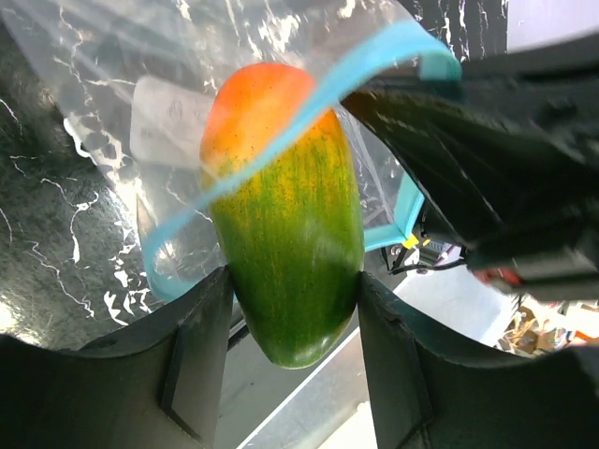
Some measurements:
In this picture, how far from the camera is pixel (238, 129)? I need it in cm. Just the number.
12.5
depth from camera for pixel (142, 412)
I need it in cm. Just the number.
6.3
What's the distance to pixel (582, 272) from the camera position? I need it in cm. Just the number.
10.2
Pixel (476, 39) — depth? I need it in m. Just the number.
0.483
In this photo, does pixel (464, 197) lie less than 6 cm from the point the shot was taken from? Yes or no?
No
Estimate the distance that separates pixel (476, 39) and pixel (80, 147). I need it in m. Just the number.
0.496
